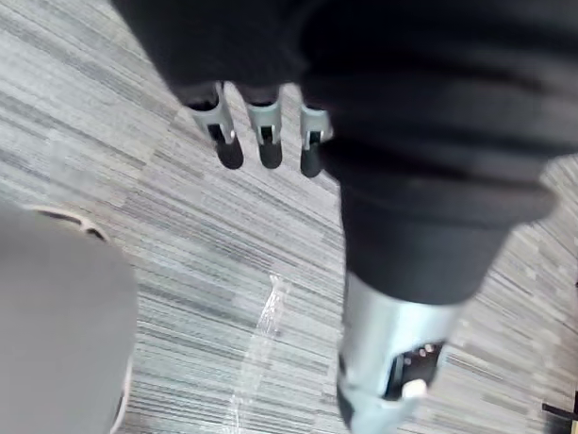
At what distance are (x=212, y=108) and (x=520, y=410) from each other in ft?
4.18

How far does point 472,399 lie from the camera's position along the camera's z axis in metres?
0.79

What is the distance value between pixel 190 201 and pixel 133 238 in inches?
4.29

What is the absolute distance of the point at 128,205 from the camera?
0.47 metres

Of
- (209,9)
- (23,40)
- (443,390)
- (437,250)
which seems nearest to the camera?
(209,9)

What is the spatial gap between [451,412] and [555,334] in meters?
0.55

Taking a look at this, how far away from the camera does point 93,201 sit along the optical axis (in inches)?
18.00

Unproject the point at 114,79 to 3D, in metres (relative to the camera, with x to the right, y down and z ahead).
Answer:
(-0.283, -0.222, 0.479)

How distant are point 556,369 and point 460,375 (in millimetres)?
509

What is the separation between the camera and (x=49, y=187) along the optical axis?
0.44m

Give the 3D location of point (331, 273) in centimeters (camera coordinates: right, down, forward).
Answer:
(9.4, 12.5, 62.6)

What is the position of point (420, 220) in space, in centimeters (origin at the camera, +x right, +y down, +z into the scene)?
(3.0, 0.1, 6.4)

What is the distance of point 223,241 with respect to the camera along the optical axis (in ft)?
1.76

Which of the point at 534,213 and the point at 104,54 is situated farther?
the point at 104,54

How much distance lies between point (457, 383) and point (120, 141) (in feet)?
3.26

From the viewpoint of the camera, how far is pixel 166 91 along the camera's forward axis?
20.00 inches

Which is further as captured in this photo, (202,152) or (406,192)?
(202,152)

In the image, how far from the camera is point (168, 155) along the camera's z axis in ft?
1.66

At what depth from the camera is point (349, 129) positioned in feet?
0.20

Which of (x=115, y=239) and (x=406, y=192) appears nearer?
(x=406, y=192)

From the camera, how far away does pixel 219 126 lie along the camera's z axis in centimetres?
14.6

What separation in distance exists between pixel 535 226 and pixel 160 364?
3.830 feet

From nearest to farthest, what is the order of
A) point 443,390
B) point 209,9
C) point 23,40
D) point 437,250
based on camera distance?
point 209,9 < point 437,250 < point 23,40 < point 443,390
